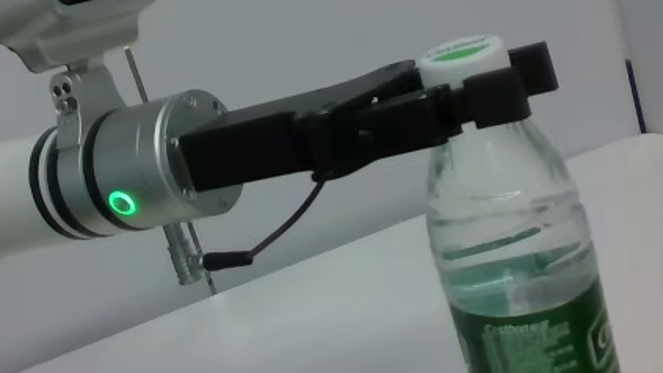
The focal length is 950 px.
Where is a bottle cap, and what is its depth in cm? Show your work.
Location: (453, 61)
Opposite edges: (422, 77), (504, 45)
Size in pixels = √((504 - 422)² + (77 - 45)²) = 88 px
Real size ≈ 3.4 cm
Distance = focal length · real size / size in pixels = 950 · 3.4 / 88 = 36.7 cm
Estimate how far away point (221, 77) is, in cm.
76.3
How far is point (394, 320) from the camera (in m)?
0.639
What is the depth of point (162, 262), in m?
0.777
